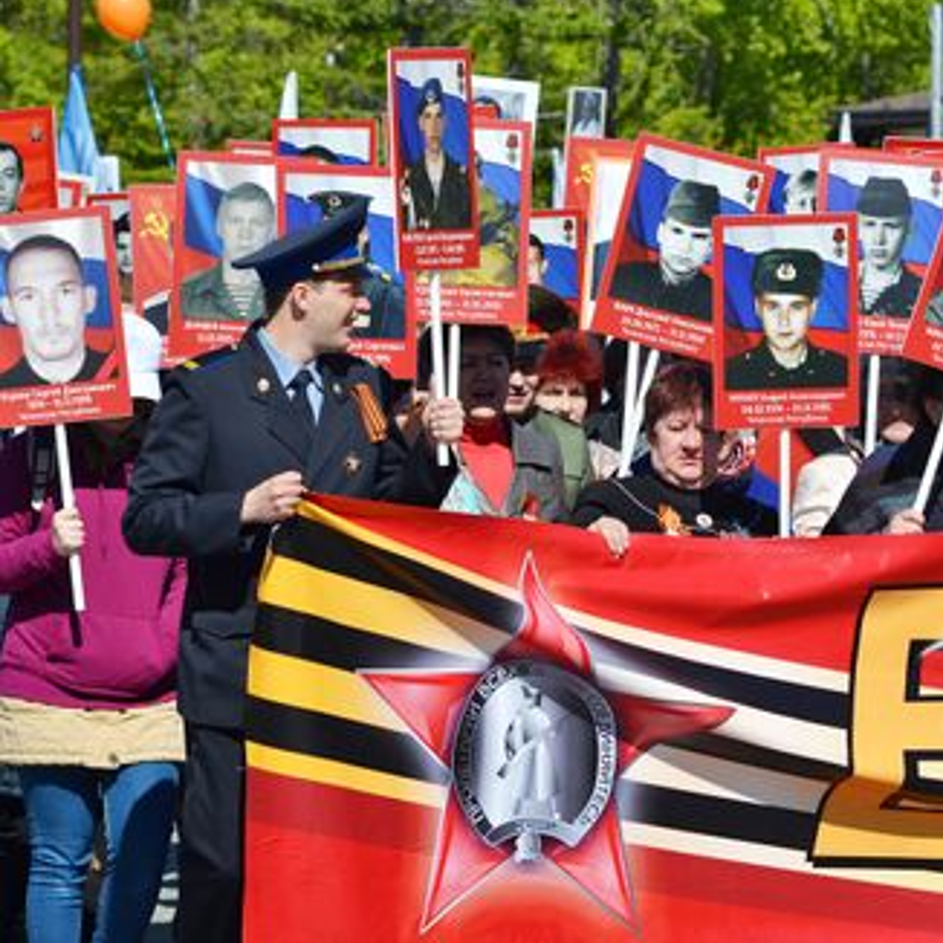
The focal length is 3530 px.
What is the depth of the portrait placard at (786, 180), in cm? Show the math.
Edge pixels: (789, 147), (789, 214)
Actual size: about 25.2 cm
Size in the image = 214 - 147 = 67 px
Distance from the camera = focal length * actual size / size in the image = 3530 * 25.2 / 67 = 1327.7 cm
